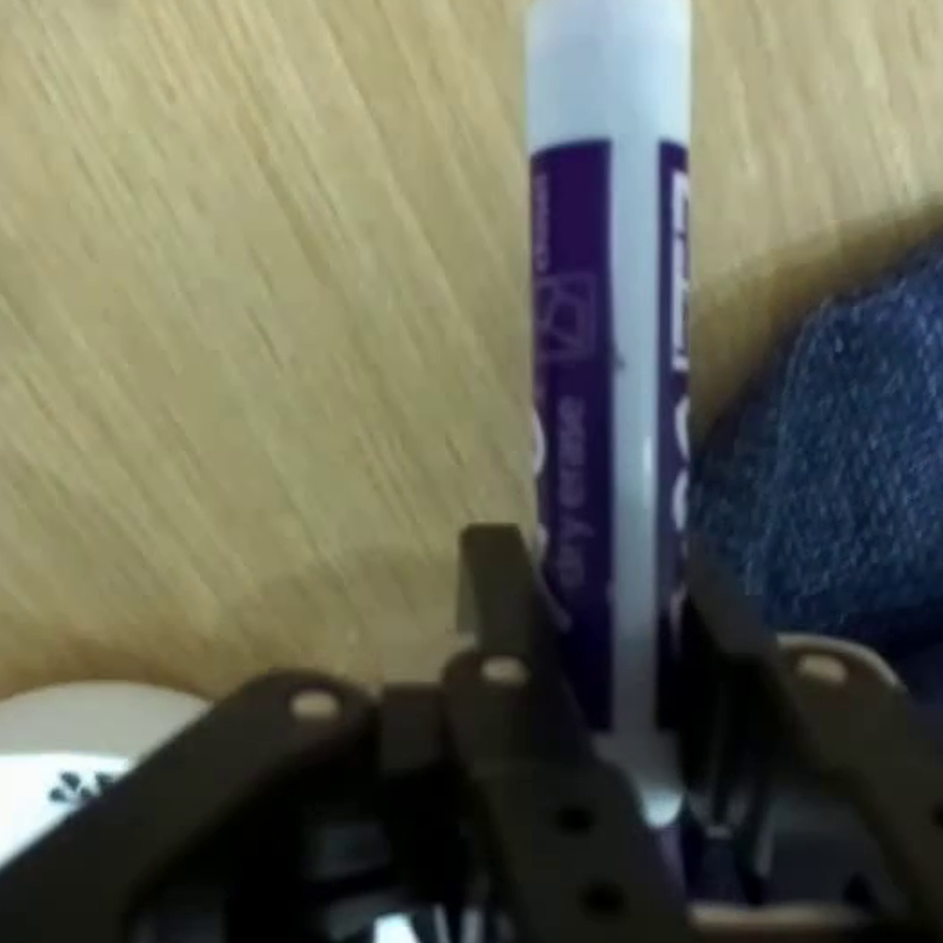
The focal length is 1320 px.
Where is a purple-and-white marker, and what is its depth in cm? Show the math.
Position in the image: (606, 35)
Edges: (534, 401), (686, 401)
Span in the image = 686 - 534 = 152 px
Physical span ≈ 1.6 cm
Depth = focal length * physical span / span in the image = 1320 * 1.6 / 152 = 13.9 cm
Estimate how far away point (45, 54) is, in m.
0.236
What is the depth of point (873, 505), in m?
0.269
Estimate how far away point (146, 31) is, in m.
0.233
